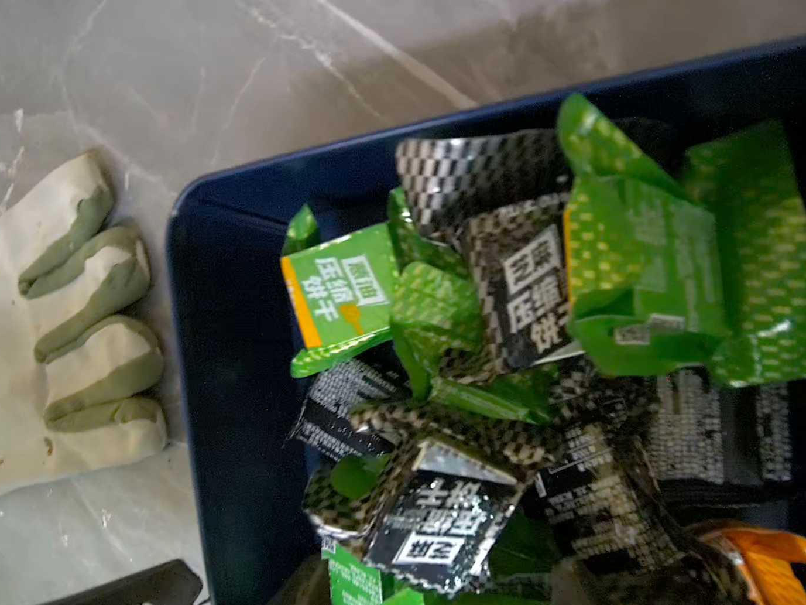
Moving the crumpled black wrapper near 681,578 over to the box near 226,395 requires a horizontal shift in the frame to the left.
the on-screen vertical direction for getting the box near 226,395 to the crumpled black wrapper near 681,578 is down
